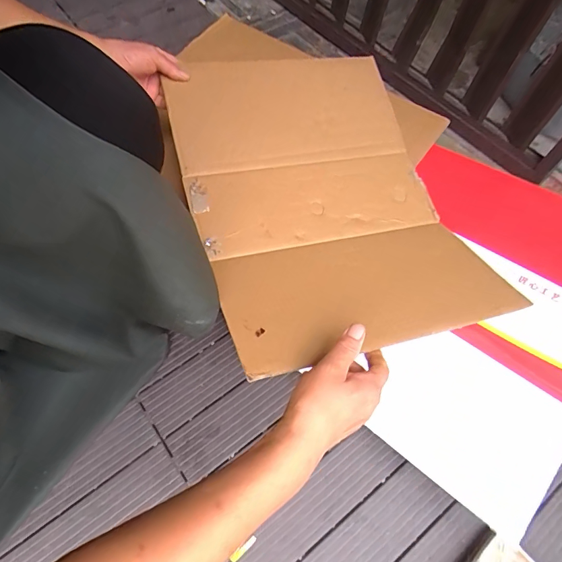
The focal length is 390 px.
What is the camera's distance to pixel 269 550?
1.536 feet

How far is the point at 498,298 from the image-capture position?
0.479 meters

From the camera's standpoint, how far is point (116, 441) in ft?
1.682

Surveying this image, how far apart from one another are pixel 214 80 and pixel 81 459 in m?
0.628

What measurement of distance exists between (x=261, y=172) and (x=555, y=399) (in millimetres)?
483

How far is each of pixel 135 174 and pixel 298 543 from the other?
46.4cm

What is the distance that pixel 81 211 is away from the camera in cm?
25.2

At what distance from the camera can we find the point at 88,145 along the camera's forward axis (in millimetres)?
226

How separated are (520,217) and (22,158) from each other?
2.432 feet

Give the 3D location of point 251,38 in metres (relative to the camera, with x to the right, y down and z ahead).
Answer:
(-0.063, -0.521, 0.844)

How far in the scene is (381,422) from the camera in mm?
494

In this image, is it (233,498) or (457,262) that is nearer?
(233,498)

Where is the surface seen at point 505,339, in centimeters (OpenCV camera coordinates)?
(30.6, 8.1, 52.9)

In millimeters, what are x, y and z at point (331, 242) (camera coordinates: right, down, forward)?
(72, -53, 549)

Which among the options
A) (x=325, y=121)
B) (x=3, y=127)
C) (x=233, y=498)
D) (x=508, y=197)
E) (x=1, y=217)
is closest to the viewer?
(x=3, y=127)

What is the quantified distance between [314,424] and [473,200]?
60.3 centimetres

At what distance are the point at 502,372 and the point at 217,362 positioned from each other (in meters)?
0.383

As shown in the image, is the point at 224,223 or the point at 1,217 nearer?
the point at 1,217

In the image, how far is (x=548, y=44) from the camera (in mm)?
705

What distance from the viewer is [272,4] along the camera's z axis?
0.992m

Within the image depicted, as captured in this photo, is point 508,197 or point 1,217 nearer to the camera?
point 1,217

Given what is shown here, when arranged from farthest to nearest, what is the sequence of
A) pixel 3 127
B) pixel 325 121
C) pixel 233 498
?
pixel 325 121
pixel 233 498
pixel 3 127

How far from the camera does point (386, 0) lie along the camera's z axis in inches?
30.63
